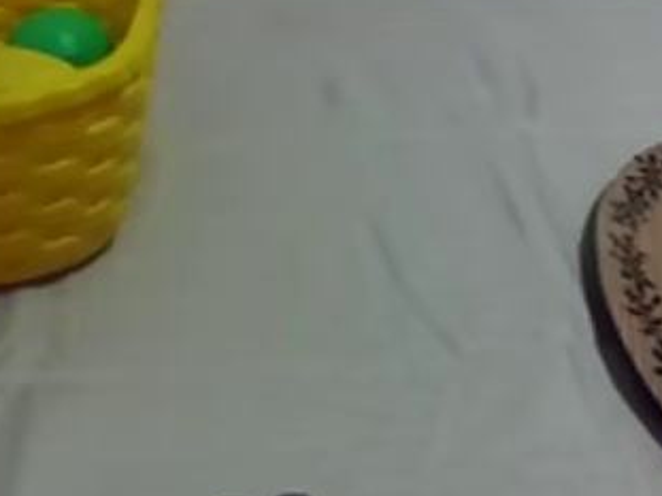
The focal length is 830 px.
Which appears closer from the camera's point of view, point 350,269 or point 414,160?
point 350,269

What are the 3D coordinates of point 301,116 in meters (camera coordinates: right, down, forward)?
(-0.017, -0.078, 0.484)

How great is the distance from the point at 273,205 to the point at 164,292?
7.8 cm

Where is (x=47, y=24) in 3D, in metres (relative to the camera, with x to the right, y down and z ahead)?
(-0.155, -0.127, 0.429)

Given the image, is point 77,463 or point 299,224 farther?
point 299,224

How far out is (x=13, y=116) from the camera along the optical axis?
30.2cm

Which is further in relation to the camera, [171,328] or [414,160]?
[414,160]

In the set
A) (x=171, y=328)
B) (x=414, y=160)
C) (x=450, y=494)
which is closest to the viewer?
(x=450, y=494)

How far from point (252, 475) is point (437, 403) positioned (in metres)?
0.081

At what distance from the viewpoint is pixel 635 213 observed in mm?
408

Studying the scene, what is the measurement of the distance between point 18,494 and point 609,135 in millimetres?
380

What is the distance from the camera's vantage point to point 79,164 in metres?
0.338

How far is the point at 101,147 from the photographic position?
1.116 feet

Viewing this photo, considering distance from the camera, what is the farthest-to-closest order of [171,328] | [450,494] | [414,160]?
[414,160] → [171,328] → [450,494]

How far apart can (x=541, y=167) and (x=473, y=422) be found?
0.182m

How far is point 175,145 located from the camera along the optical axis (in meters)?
0.464

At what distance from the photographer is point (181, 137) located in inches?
18.53

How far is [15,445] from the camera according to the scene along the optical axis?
0.310 meters

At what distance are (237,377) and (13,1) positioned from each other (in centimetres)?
28.6

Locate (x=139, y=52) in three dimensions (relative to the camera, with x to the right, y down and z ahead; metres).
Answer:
(-0.077, -0.082, 0.327)

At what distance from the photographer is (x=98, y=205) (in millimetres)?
364

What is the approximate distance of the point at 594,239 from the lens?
400 mm

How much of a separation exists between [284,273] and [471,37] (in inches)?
10.48
